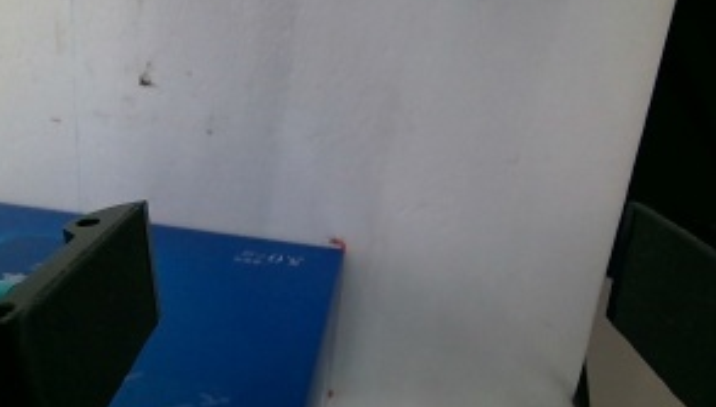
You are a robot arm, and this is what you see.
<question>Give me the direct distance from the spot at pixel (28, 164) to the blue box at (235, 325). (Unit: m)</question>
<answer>It comes to 0.183 meters.</answer>
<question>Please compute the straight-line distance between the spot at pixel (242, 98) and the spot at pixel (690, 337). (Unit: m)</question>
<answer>Roughly 0.236 meters in a straight line.</answer>
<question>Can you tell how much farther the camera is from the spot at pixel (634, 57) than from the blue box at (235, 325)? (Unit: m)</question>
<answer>It's 0.064 meters deeper.</answer>
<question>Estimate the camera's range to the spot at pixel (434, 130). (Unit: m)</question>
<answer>Looks like 0.275 meters.</answer>
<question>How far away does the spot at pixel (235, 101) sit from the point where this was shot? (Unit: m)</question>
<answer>Looks like 0.277 meters.</answer>
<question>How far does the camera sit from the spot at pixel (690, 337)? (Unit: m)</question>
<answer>0.084 meters from the camera.</answer>
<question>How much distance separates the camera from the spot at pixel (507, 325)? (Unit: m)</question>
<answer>0.299 meters.</answer>
